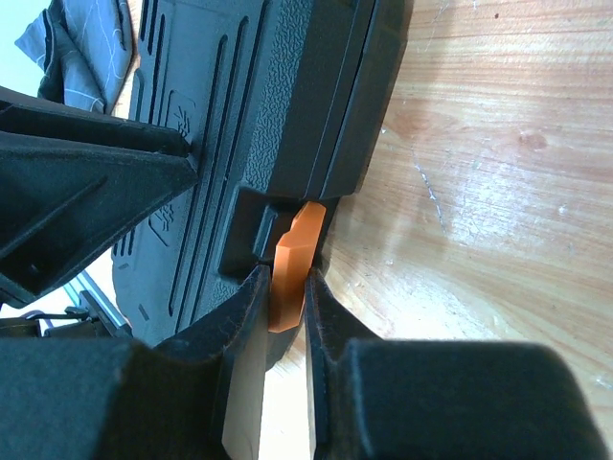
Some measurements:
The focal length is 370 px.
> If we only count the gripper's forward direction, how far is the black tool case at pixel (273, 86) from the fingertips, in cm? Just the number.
3.9
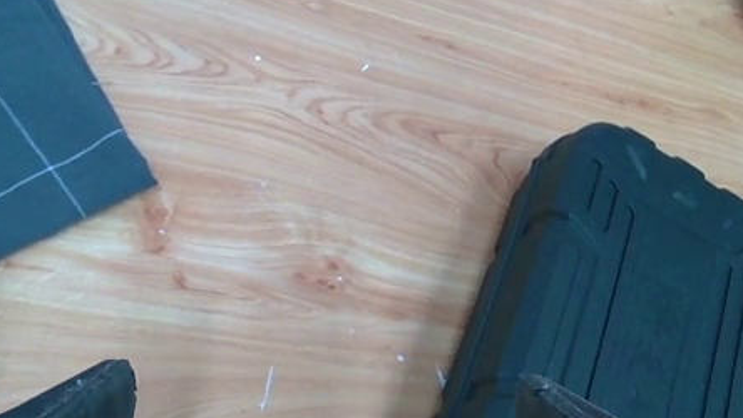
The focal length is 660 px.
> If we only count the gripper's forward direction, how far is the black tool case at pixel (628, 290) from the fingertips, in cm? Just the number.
12.2
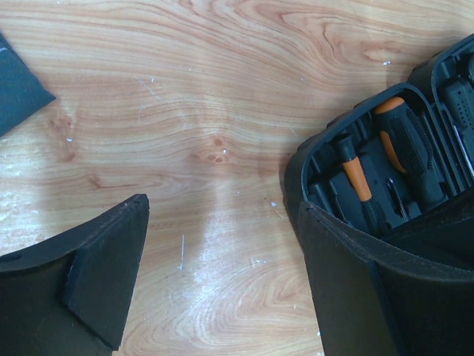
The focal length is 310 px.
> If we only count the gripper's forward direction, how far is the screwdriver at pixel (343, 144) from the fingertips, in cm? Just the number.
6.8
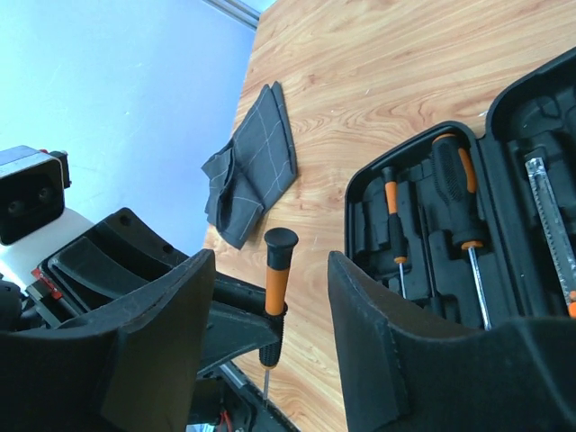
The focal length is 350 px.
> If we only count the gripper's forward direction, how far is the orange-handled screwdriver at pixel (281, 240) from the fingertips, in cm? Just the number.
1.1
